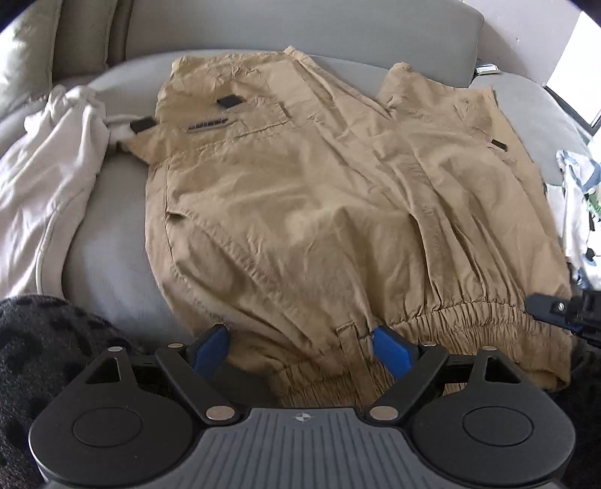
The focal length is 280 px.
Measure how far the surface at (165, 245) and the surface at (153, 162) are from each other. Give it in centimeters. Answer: 10.8 centimeters
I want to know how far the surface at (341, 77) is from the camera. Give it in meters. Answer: 0.393 meters
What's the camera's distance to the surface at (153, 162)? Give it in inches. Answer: 8.4 inches
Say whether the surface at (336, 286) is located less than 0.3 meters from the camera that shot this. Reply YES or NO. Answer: YES
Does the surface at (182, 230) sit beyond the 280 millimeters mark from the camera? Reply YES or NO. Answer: NO
